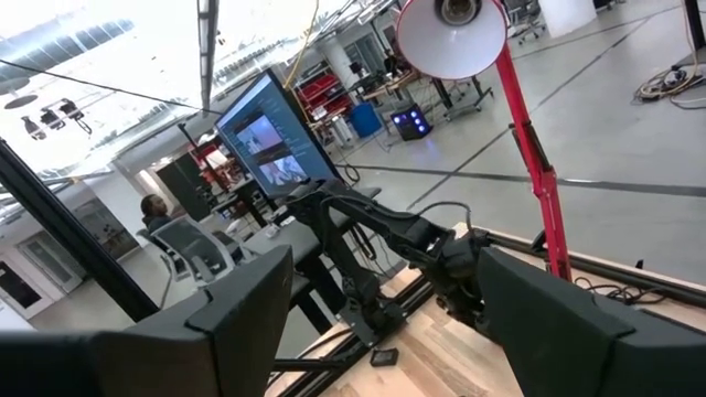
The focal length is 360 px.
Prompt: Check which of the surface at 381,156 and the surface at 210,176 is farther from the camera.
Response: the surface at 381,156

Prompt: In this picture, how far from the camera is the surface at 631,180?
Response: 2.24 metres

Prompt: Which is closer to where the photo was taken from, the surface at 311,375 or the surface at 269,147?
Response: the surface at 311,375

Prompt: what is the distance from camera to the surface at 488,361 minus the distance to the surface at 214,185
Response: -4.29 metres

